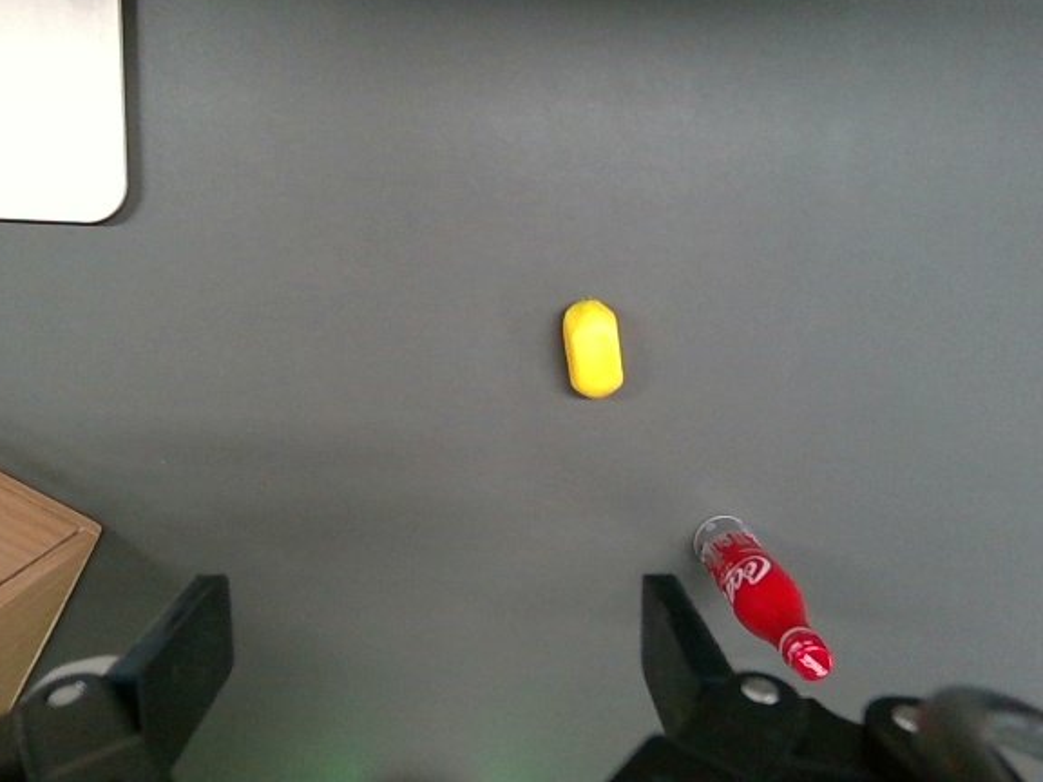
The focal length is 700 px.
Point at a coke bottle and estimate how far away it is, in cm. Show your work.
Location: (763, 592)
Opposite edges: (740, 621), (790, 576)
Span in pixels = sqrt((790 - 740)**2 + (621 - 576)**2) = 67 px
Real span ~ 5.2 cm
Distance = focal length * real span / span in pixels = 700 * 5.2 / 67 = 54.3 cm
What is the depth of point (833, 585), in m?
0.644
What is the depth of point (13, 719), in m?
0.095
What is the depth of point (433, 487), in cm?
63.1
